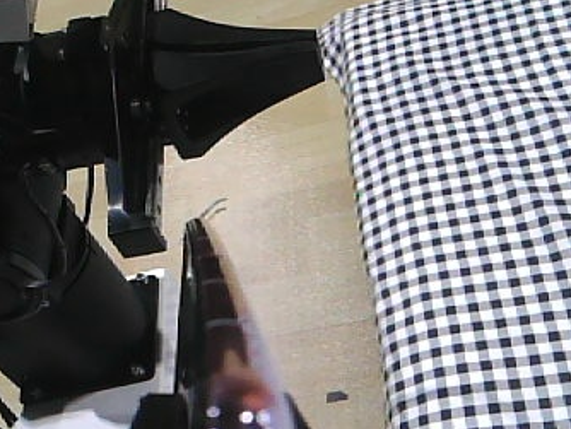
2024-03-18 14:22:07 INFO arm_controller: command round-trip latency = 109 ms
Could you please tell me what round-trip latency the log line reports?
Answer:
The log line reports a round-trip latency of 109 ms.
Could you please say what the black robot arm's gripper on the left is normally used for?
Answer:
Grasping and moving objects.
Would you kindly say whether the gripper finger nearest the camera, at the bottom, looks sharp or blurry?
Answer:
It looks rather blurry.
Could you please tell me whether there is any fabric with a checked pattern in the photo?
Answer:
Yes, there is.
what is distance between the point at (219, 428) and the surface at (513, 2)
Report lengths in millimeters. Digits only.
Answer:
1066
